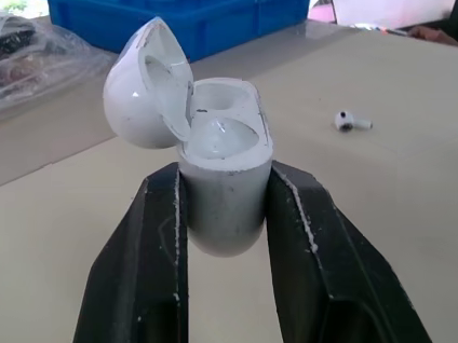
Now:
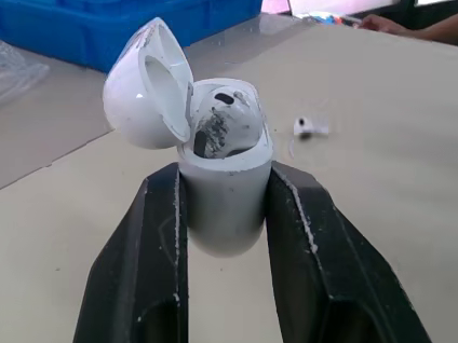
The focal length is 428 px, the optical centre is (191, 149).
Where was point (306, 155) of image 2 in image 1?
[345, 146]
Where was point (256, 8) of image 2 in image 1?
[303, 13]
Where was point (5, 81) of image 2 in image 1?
[74, 67]
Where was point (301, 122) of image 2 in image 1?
[343, 115]
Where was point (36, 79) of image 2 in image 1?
[100, 67]
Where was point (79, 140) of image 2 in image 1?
hidden
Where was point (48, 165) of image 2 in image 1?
[111, 138]
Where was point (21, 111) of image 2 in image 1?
[86, 94]
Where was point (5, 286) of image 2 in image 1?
[80, 227]
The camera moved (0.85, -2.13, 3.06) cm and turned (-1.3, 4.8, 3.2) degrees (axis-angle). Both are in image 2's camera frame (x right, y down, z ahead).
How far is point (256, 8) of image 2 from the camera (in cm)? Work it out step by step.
In image 1: (303, 13)
Lens distortion: small
Corrected for the turn = (303, 13) rotated by (1.3, -4.8, -3.2) degrees = (258, 0)
Shift in y = 0 - 8 = -8 px, too small to triangulate
Depth: about 63.5 cm
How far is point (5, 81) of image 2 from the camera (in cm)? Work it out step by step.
In image 1: (74, 67)
Lens distortion: small
Corrected for the turn = (74, 67) rotated by (1.3, -4.8, -3.2) degrees = (29, 62)
Shift in x = 29 - 5 = 24 px
Pixels from centre = 29 - 191 = -162 px
Depth = (focal length * move right - pixels from centre * move ahead) / shift = (428 * 0.85 - (-162) * 3.06) / 24 = (363.8 - (-495.72)) / 24 = 859.52 / 24 = 35.8 cm
